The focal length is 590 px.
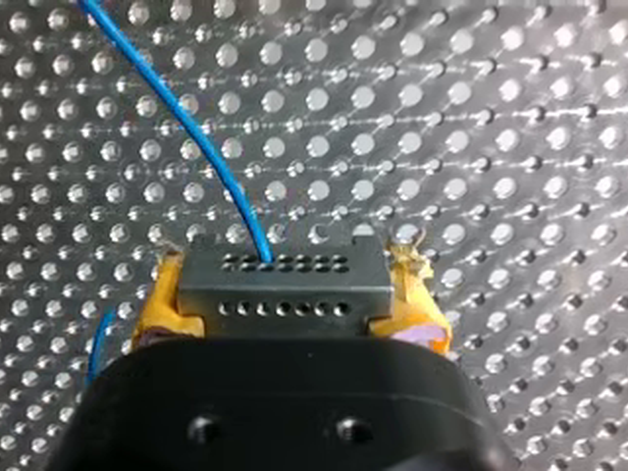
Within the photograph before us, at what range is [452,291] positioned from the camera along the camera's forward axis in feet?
0.89

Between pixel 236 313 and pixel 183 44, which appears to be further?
pixel 183 44

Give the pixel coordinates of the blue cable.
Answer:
(193,126)

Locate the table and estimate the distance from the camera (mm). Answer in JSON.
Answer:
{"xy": [556, 148], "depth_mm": 253}

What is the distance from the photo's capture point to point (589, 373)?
27.0 cm

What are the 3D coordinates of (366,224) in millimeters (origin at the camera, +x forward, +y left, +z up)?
(272, -24, 5)

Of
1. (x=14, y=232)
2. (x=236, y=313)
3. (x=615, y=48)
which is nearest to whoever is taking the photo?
(x=236, y=313)

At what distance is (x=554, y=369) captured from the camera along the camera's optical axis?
0.893ft

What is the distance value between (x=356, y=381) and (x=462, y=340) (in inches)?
8.08

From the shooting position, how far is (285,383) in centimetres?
8.1

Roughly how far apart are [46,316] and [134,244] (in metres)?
0.07

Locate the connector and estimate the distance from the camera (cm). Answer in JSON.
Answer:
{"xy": [281, 285], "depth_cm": 11.9}

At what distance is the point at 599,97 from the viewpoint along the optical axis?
0.25m

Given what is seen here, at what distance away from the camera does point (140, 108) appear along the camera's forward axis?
27.7 centimetres

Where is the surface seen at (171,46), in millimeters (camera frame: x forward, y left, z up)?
(269, 65, 86)

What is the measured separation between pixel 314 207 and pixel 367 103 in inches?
2.03

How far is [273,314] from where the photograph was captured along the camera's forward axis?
12.1 centimetres

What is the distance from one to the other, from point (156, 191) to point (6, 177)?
3.13 inches

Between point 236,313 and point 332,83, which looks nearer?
point 236,313

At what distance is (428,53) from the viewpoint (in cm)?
25.3
